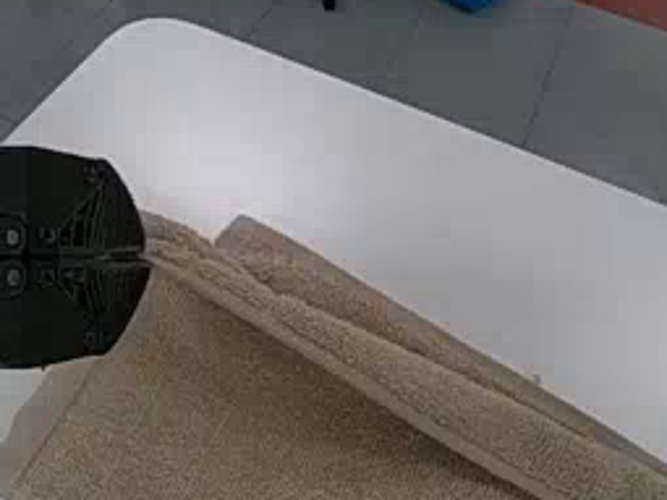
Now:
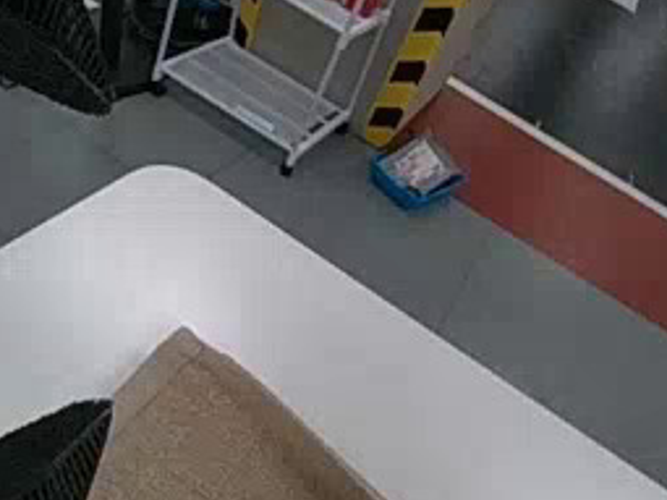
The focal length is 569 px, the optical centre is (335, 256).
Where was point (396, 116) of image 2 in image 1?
out of view
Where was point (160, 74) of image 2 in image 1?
out of view
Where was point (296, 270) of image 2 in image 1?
[317, 100]
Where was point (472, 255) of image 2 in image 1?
[553, 45]
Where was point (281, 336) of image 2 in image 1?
[311, 176]
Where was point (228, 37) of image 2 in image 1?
out of view
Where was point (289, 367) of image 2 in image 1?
[325, 208]
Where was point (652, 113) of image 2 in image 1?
out of view
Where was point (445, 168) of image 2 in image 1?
out of view
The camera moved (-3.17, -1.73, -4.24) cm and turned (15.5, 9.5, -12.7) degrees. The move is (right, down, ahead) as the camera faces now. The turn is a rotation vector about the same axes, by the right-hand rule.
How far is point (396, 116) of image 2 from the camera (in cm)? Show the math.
In image 1: out of view, so can't triangulate
Depth by eye: about 202.0 cm
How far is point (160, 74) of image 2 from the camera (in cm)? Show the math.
In image 1: out of view, so can't triangulate
Depth by eye: about 183.0 cm
